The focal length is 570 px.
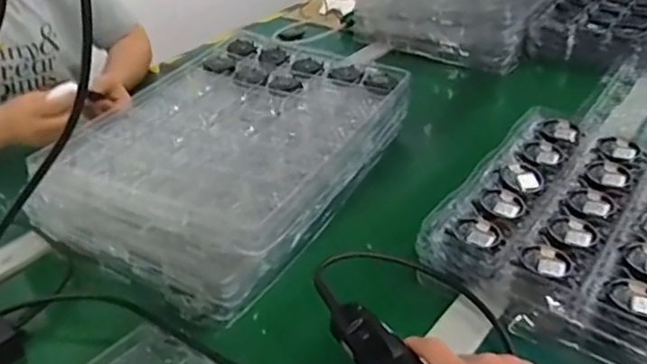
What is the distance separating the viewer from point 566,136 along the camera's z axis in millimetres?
716

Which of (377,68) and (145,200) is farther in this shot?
(377,68)

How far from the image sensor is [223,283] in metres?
0.527

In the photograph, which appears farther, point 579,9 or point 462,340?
point 579,9

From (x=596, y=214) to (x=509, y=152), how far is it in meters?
0.127

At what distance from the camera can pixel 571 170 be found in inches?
26.31

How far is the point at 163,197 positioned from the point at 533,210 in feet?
1.238

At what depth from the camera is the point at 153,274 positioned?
57.1 centimetres

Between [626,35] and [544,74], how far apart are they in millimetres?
140

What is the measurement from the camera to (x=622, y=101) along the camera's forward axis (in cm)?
86.2

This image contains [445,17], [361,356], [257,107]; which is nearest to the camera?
[361,356]

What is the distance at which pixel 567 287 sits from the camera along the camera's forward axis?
20.30 inches

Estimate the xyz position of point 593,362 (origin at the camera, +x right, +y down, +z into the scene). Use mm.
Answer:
(223, 149, 508)

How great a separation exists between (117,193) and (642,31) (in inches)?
35.52

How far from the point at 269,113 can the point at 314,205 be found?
178mm

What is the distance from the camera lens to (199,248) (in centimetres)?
53.4

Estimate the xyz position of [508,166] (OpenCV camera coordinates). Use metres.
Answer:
(0.206, -0.019, 0.660)

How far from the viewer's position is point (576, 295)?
0.509 meters

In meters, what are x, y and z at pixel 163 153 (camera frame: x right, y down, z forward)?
(-0.184, -0.033, 0.637)

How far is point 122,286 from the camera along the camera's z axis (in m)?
0.604

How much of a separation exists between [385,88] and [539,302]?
37.3cm

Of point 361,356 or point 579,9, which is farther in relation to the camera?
point 579,9

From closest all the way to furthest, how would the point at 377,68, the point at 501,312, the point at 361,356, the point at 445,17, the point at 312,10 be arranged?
the point at 361,356, the point at 501,312, the point at 377,68, the point at 445,17, the point at 312,10
